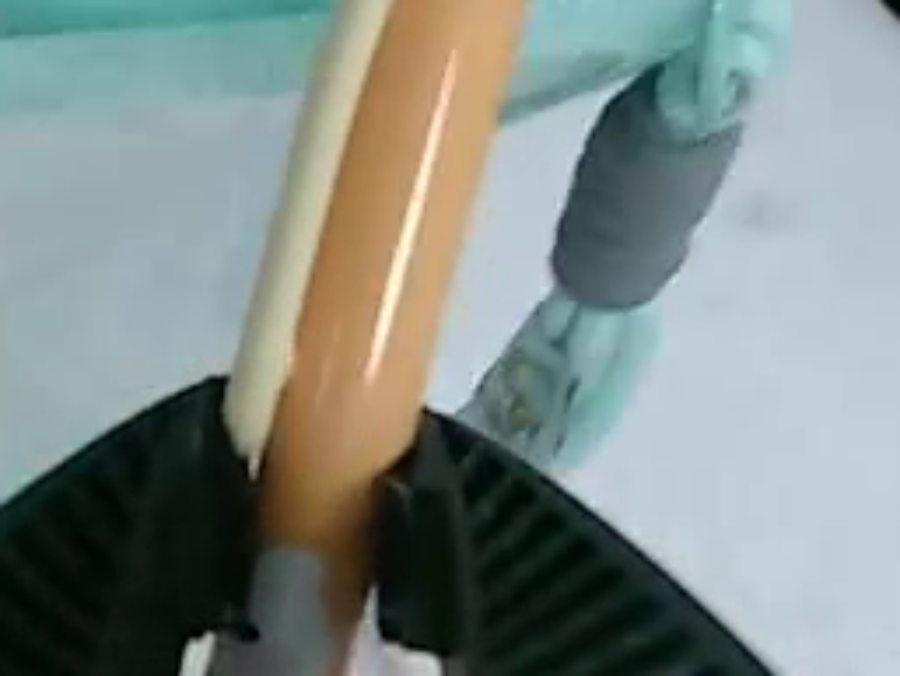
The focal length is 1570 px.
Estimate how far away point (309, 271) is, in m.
0.132
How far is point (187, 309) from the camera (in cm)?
38.6
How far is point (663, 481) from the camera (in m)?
0.405
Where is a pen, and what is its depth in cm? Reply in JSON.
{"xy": [397, 155], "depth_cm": 13.0}
